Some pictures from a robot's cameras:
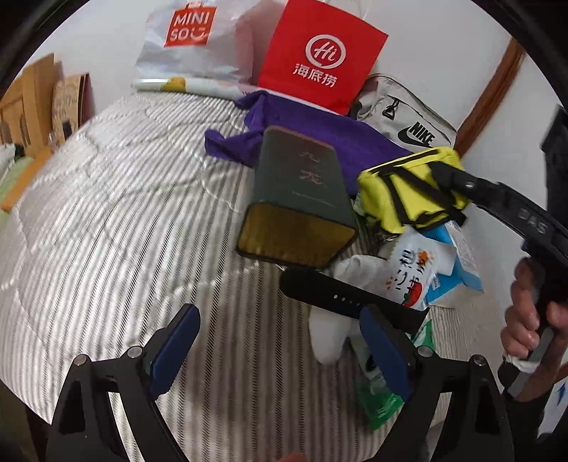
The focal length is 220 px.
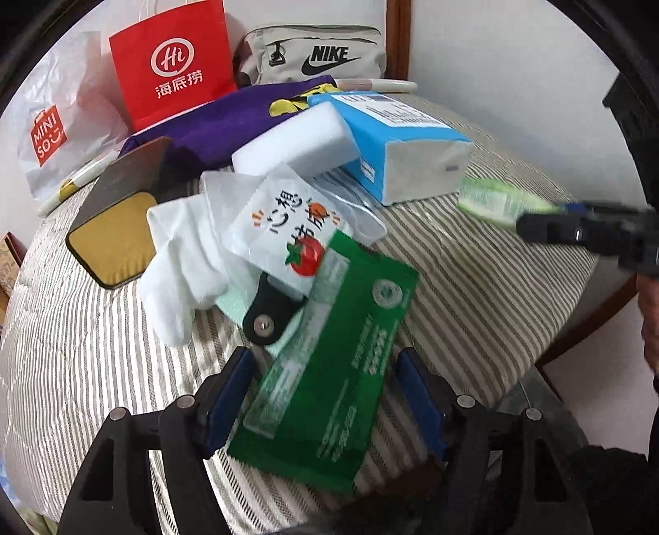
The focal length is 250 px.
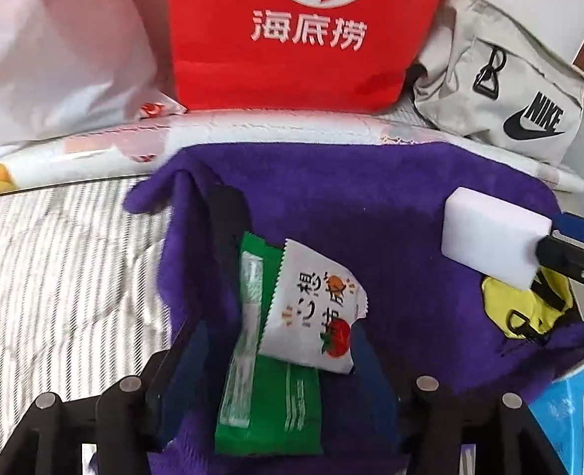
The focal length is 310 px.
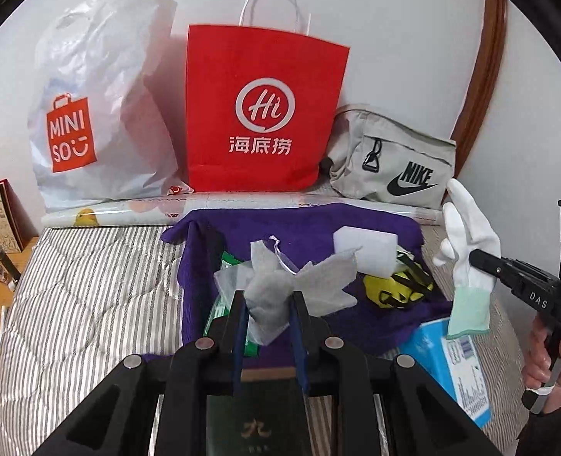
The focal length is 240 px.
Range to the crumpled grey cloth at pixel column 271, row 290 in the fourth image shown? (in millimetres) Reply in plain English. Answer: The crumpled grey cloth at pixel column 271, row 290 in the fourth image shown lies at roughly 112 millimetres from the camera.
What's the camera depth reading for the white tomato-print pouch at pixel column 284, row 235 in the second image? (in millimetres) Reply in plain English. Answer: Judging by eye, the white tomato-print pouch at pixel column 284, row 235 in the second image is 127 millimetres from the camera.
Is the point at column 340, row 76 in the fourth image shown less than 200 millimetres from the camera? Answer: no
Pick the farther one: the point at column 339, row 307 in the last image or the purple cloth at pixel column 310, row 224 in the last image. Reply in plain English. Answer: Checking the point at column 339, row 307 in the last image against the purple cloth at pixel column 310, row 224 in the last image, the farther from the camera turns out to be the purple cloth at pixel column 310, row 224 in the last image.
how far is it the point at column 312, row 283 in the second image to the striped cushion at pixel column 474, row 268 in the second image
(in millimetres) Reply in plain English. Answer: Measured in 3D, the distance from the point at column 312, row 283 in the second image to the striped cushion at pixel column 474, row 268 in the second image is 113 millimetres.
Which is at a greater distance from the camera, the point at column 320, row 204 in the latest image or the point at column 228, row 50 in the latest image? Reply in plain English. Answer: When the point at column 320, row 204 in the latest image and the point at column 228, row 50 in the latest image are compared by camera distance, the farther is the point at column 320, row 204 in the latest image.
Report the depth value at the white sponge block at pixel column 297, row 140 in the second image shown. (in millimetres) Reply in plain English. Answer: The z-distance from the camera to the white sponge block at pixel column 297, row 140 in the second image shown is 136 millimetres.
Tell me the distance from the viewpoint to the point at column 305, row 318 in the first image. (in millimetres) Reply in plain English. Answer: Relative to the camera, the point at column 305, row 318 in the first image sits at a depth of 163 millimetres.
